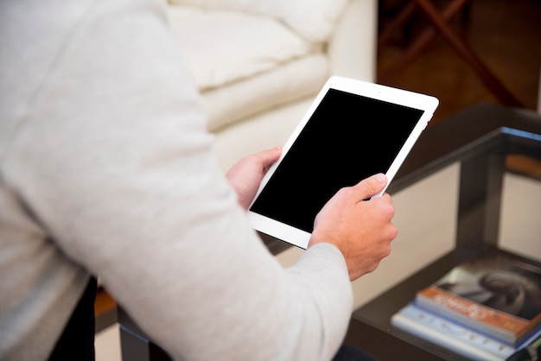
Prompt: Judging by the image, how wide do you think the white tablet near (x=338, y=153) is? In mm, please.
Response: About 137 millimetres.

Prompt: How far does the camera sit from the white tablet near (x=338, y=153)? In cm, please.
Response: About 146.8 centimetres.

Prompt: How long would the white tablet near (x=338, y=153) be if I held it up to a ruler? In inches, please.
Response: About 10.2 inches.

